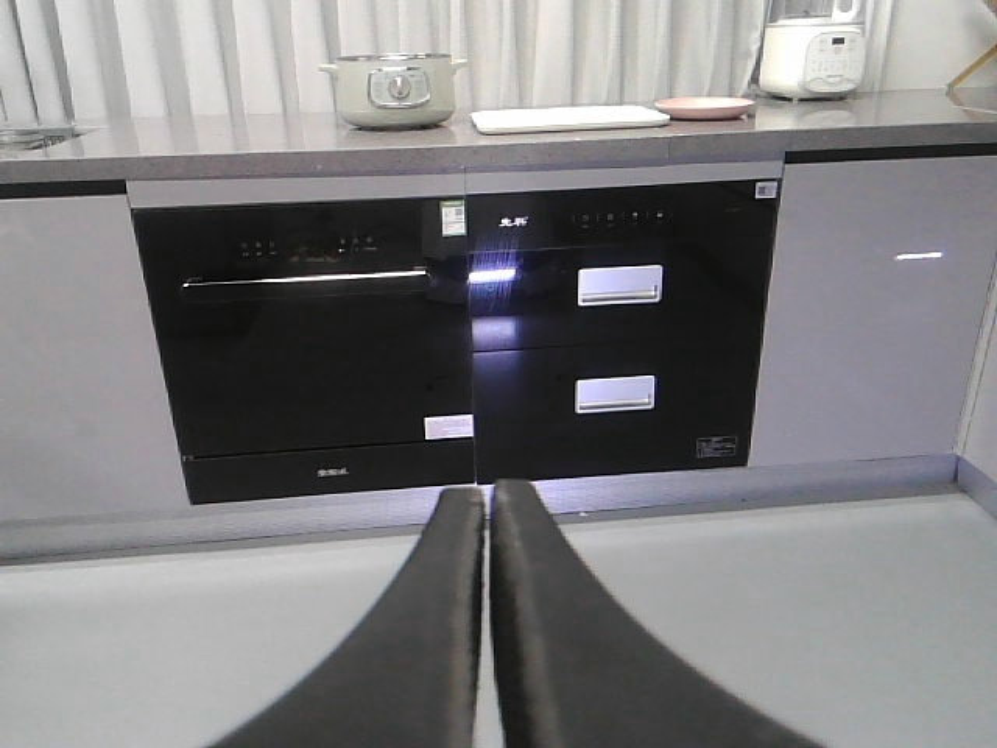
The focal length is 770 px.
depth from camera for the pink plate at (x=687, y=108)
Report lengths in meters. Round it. Seen from the camera, the pink plate at (x=687, y=108) lies at a depth of 1.55 m.
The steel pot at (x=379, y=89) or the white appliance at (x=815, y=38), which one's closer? The nearer to the camera, of the white appliance at (x=815, y=38) and the steel pot at (x=379, y=89), is the steel pot.
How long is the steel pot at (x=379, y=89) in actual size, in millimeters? Tip to tip, the steel pot at (x=379, y=89) measures about 241 mm.
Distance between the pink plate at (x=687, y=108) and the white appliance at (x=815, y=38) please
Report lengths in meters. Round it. Measured point to point, the pink plate at (x=687, y=108) and the white appliance at (x=815, y=38) are 0.45 m apart.
